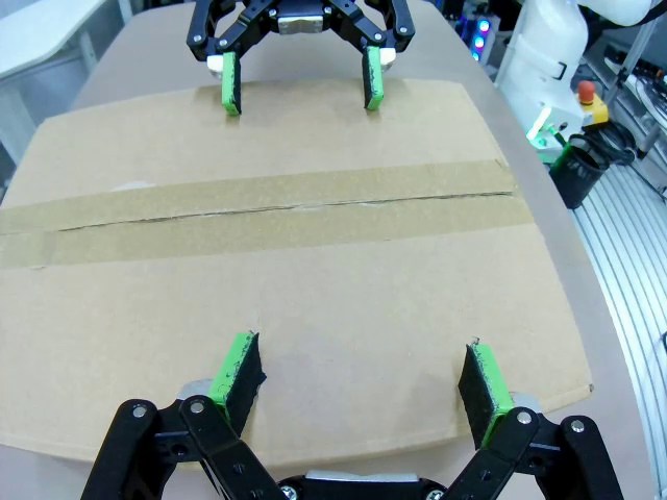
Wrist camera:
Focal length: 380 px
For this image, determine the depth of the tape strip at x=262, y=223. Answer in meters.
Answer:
~0.192 metres
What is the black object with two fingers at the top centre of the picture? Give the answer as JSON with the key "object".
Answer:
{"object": "robotic gripper"}
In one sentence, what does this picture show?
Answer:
Two black robotic grippers with green-edged fingers face each other across a table, with part of a white robot and other lab equipment in the background.
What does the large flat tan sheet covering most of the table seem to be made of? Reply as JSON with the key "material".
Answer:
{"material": "cardboard"}
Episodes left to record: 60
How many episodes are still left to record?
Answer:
60 episodes
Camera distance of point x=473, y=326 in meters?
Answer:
~0.167 metres
